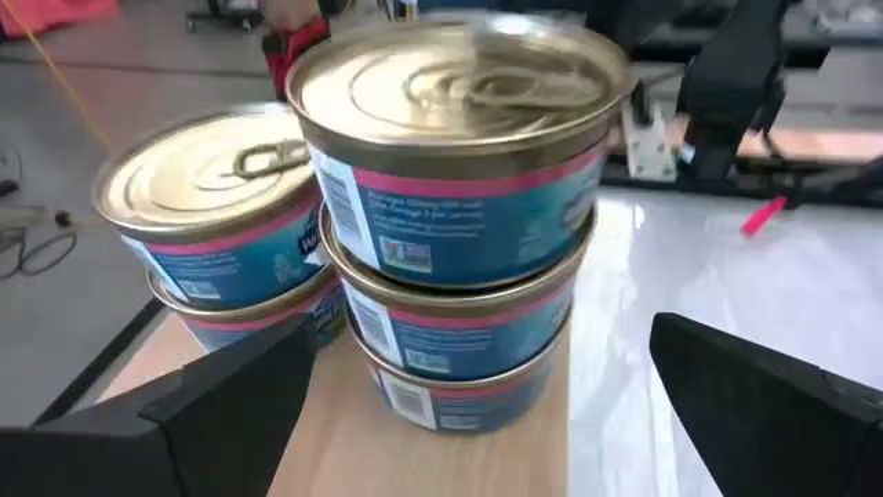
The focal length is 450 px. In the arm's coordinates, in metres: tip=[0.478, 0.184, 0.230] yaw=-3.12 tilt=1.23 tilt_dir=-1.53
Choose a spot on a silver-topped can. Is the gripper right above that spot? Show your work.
Silver-topped can: pixel (476, 220)
Spot straight below the gripper: (489, 477)
Error right in the image: about -0.002 m
Error up in the image: about 0.016 m
Image right, in the arm's axes = (cos(yaw), sin(yaw)) = (cos(-3.12), sin(-3.12)) = (-1.000, -0.022)
Image up, in the arm's axes = (-sin(yaw), cos(yaw)) = (0.022, -1.000)
Move = error right * image right + error up * image up = -0.002 * (-1.000, -0.022) + 0.016 * (0.022, -1.000) = (0.002, -0.016) m
New position = tip + move = (0.478, 0.184) + (0.002, -0.016) = (0.480, 0.168) m
Length of the move = sqrt(0.002^2 + (-0.016)^2) = 0.016 m
Lined up (within 0.02 m)? 0.016 < 0.02, so yes
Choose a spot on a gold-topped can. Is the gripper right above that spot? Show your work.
Gold-topped can: pixel (207, 195)
Spot straight below the gripper: (489, 477)
Error right in the image: about -0.093 m
Error up in the image: about 0.058 m
Image right, in the arm's axes = (cos(yaw), sin(yaw)) = (cos(-3.12), sin(-3.12)) = (-1.000, -0.022)
Image up, in the arm's axes = (-sin(yaw), cos(yaw)) = (0.022, -1.000)
Move = error right * image right + error up * image up = -0.093 * (-1.000, -0.022) + 0.058 * (0.022, -1.000) = (0.094, -0.056) m
New position = tip + move = (0.478, 0.184) + (0.094, -0.056) = (0.572, 0.128) m
Length of the move = sqrt(0.094^2 + (-0.056)^2) = 0.109 m
Lined up (within 0.02 m)? 0.109 >= 0.02, so no
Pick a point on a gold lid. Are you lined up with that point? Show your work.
Gold lid: pixel (173, 192)
Spot straight below the gripper: (489, 477)
Error right in the image: about -0.106 m
Error up in the image: about 0.060 m
Image right, in the arm's axes = (cos(yaw), sin(yaw)) = (cos(-3.12), sin(-3.12)) = (-1.000, -0.022)
Image up, in the arm's axes = (-sin(yaw), cos(yaw)) = (0.022, -1.000)
Move = error right * image right + error up * image up = -0.106 * (-1.000, -0.022) + 0.060 * (0.022, -1.000) = (0.107, -0.058) m
New position = tip + move = (0.478, 0.184) + (0.107, -0.058) = (0.585, 0.126) m
Length of the move = sqrt(0.107^2 + (-0.058)^2) = 0.122 m
Lined up (within 0.02 m)? 0.122 >= 0.02, so no
